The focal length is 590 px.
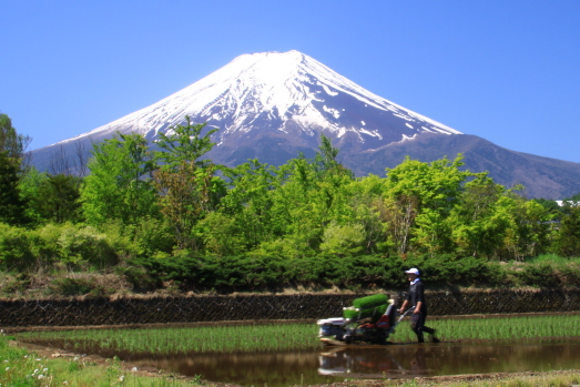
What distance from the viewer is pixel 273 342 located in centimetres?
1504

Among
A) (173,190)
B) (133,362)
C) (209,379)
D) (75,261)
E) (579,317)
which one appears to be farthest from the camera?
(173,190)

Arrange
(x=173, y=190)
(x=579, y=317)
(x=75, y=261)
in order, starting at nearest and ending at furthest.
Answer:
(x=579, y=317) < (x=75, y=261) < (x=173, y=190)

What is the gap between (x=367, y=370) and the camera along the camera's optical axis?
1084 centimetres

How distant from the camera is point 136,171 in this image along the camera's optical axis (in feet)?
121

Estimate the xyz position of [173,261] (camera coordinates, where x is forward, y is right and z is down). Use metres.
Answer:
(21.33, -4.07, 2.38)

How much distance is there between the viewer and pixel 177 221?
3163 centimetres

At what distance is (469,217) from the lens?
35731mm

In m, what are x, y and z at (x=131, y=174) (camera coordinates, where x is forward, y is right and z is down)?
(36.21, -9.40, -1.14)

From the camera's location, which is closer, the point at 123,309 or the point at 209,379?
the point at 209,379

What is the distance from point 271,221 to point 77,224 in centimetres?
1039

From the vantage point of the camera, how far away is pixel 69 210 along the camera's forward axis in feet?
109

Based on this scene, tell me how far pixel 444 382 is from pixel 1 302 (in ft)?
52.0

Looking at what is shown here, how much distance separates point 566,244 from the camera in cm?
4172

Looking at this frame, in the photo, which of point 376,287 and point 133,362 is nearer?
point 133,362

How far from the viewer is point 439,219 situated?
34.1m

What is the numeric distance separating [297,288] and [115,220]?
13980 millimetres

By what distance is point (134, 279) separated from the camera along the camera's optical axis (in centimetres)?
2100

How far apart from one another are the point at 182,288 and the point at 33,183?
2900cm

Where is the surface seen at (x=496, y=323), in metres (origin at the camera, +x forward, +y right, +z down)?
(17.82, 6.38, 4.02)

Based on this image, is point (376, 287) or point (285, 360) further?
point (376, 287)

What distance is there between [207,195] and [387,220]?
1054 centimetres

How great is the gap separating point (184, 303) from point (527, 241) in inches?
1412
